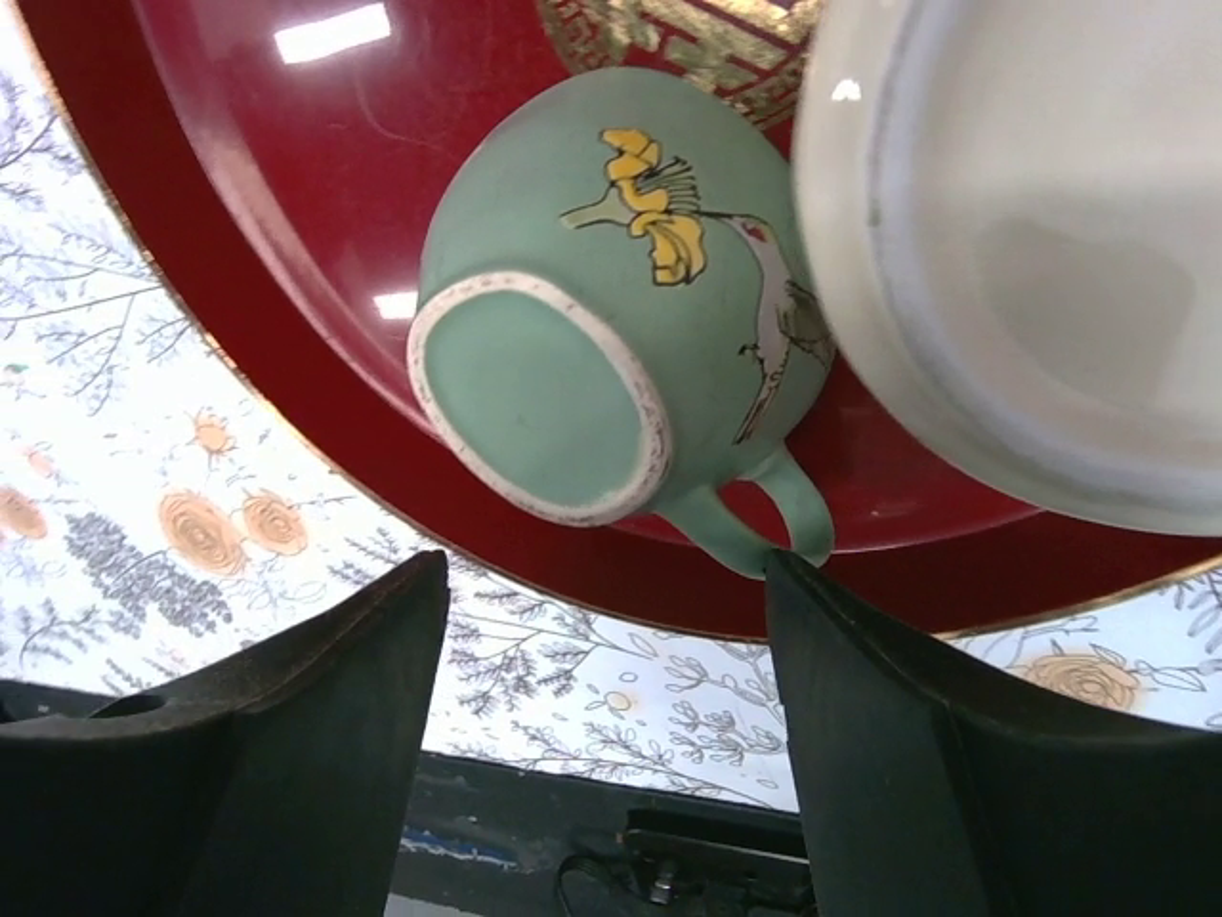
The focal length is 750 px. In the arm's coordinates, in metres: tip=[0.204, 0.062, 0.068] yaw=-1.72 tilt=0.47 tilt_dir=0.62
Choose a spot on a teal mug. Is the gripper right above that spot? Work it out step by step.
Teal mug: at (621, 352)
Where the gripper would land: (679, 434)
Offset right in the picture ≈ 0.007 m (measured parallel to the ground, though from here the point appears left of the landing spot)
Offset up in the picture ≈ 0.051 m
Picture right, in the arm's axes = (cos(yaw), sin(yaw)) = (cos(-1.72), sin(-1.72)) = (-0.149, -0.989)
Picture up, in the arm's axes = (-sin(yaw), cos(yaw)) = (0.989, -0.149)
Move = offset right · picture right + offset up · picture up = 0.007 · (-0.149, -0.989) + 0.051 · (0.989, -0.149) = (0.049, -0.015) m
Target = tip + move = (0.204, 0.062) + (0.049, -0.015) = (0.253, 0.047) m
Distance to move = √(0.049² + (-0.015)²) = 0.051 m
Lined up (within 0.02 m)? 0.051 ≥ 0.02, so no
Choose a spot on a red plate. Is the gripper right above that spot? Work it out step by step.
Red plate: at (1045, 562)
Where the gripper would land: (679, 434)
Offset right in the picture ≈ 0.087 m
Offset up in the picture ≈ -0.008 m
Picture right, in the arm's axes = (cos(yaw), sin(yaw)) = (cos(-1.72), sin(-1.72)) = (-0.149, -0.989)
Picture up, in the arm's axes = (-sin(yaw), cos(yaw)) = (0.989, -0.149)
Move = offset right · picture right + offset up · picture up = 0.087 · (-0.149, -0.989) + (-0.008) · (0.989, -0.149) = (-0.021, -0.085) m
Target = tip + move = (0.204, 0.062) + (-0.021, -0.085) = (0.183, -0.023) m
Distance to move = √((-0.021)² + (-0.085)²) = 0.088 m
Lined up (within 0.02 m)? 0.088 ≥ 0.02, so no
